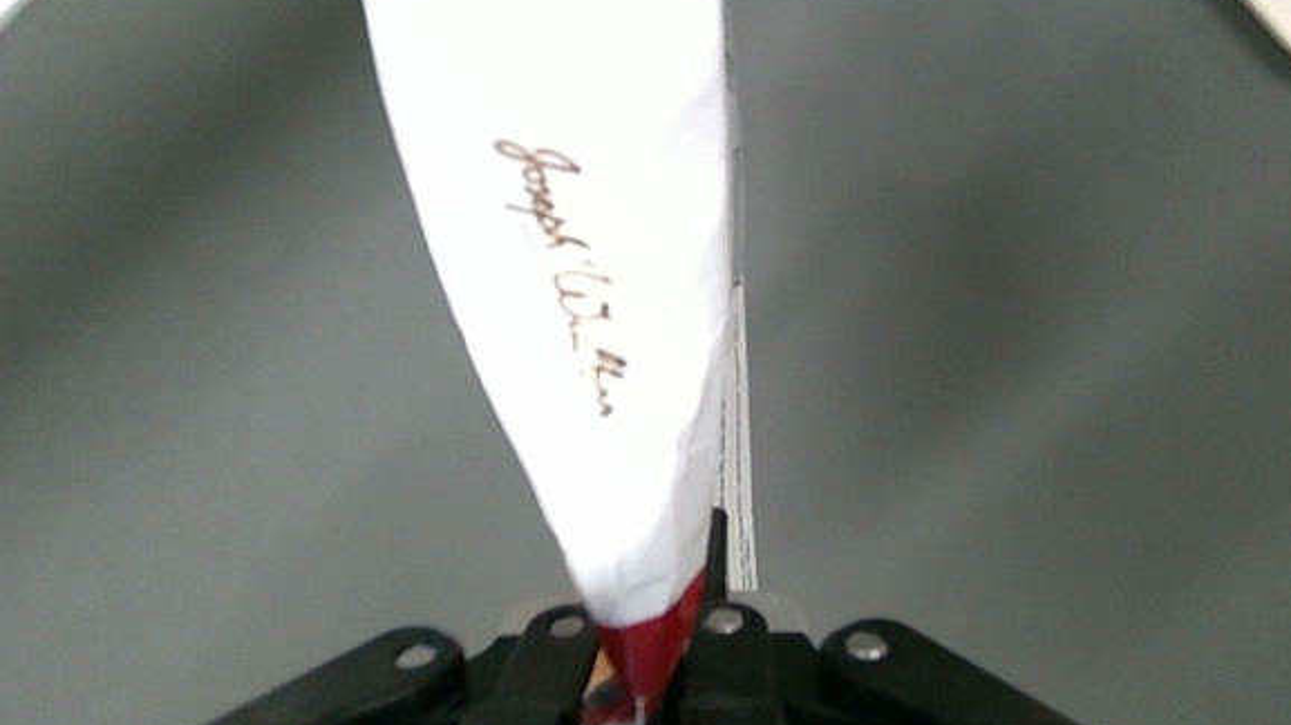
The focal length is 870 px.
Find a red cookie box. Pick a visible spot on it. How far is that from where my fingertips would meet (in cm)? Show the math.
Where the fingertips would meet: pixel (658, 542), depth ~ 16.3 cm
Red cookie box: pixel (571, 186), depth ~ 9.5 cm
Forward = object depth - fingertip depth = 9.5 - 16.3 = -6.8 cm
Right of the fingertips ~ -0.4 cm
Down from the fingertips ~ -6.1 cm
Straight-line distance = sqrt(forward**2 + right**2 + down**2) = sqrt((-6.8)**2 + (-0.4)**2 + (-6.1)**2) = 9.1 cm
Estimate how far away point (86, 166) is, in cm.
45.8
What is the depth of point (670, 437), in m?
0.10
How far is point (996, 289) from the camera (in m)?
0.48
